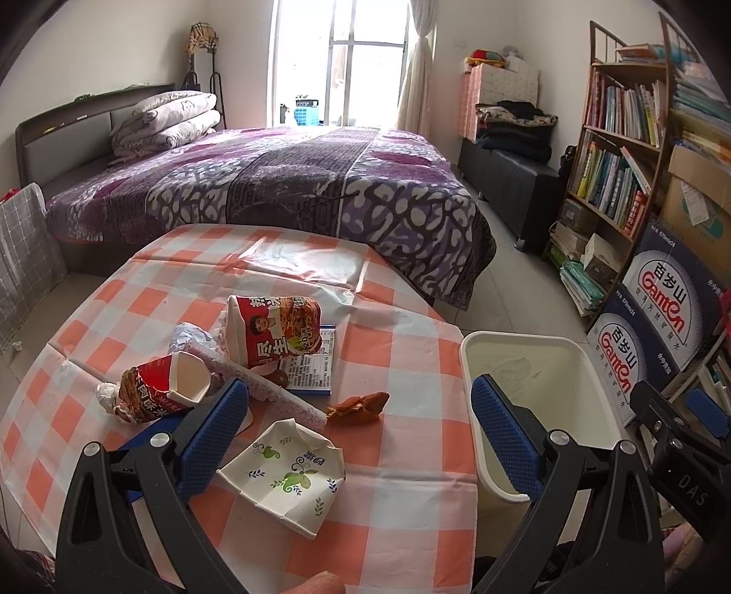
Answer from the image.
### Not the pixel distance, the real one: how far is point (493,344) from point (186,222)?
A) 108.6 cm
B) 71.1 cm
B) 71.1 cm

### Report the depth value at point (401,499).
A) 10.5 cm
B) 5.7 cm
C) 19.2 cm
C) 19.2 cm

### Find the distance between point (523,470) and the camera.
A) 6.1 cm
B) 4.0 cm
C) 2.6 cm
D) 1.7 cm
A) 6.1 cm

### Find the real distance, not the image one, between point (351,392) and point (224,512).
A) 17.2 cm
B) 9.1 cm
A) 17.2 cm

